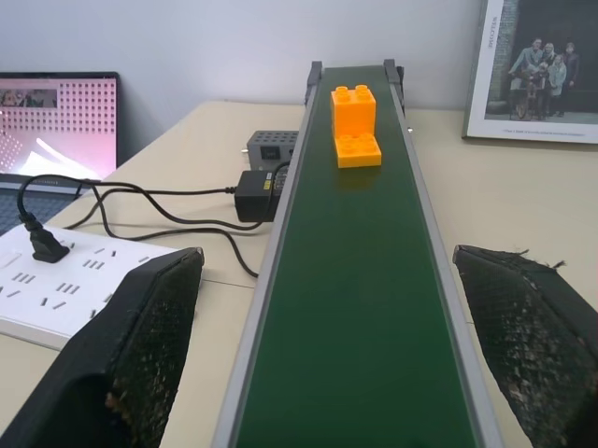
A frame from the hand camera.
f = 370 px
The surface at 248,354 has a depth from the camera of sixteen centimetres.
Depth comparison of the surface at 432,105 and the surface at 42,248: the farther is the surface at 432,105.
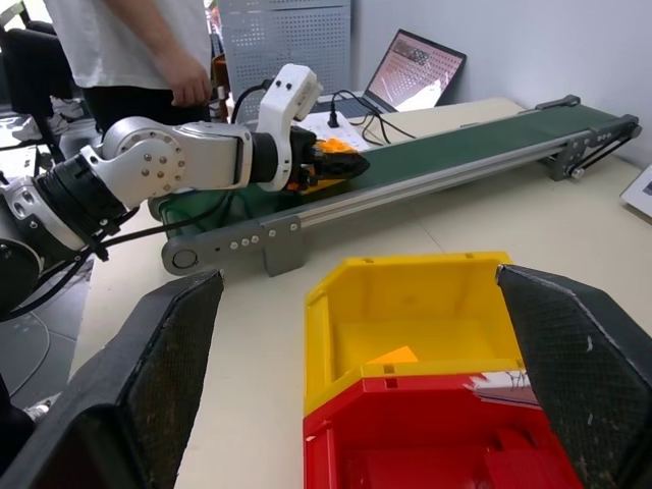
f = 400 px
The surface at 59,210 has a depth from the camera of thirty-one centimetres.
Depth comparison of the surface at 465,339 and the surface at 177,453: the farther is the surface at 465,339.
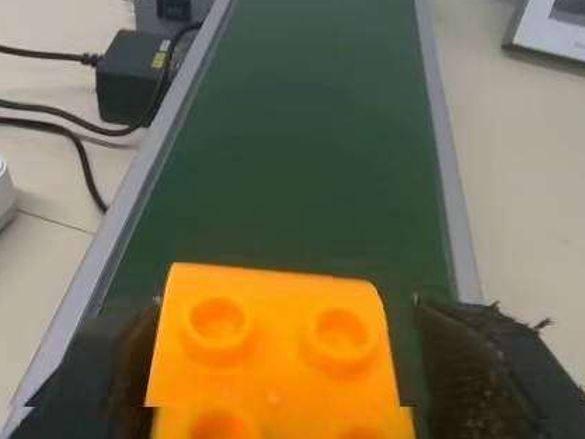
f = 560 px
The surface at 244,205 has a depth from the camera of fifteen centimetres.
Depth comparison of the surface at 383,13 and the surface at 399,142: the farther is the surface at 383,13.
